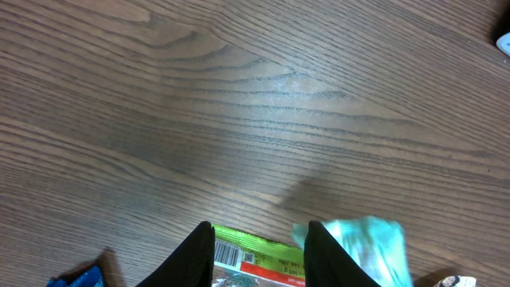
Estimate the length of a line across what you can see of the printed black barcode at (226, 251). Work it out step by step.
Real size ~ 1.8 cm
Endpoints: (224, 263), (229, 243)
Apparent size = sqrt((229 - 224)**2 + (263 - 243)**2) = 21 px
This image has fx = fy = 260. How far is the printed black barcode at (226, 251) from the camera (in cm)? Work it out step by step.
Depth = focal length * real size / apparent size = 260 * 1.8 / 21 = 22.3 cm
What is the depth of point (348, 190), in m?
0.266
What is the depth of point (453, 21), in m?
0.246
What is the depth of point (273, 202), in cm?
25.8
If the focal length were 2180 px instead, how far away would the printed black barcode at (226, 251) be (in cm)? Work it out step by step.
Depth = focal length * real size / apparent size = 2180 * 1.8 / 21 = 186.9 cm
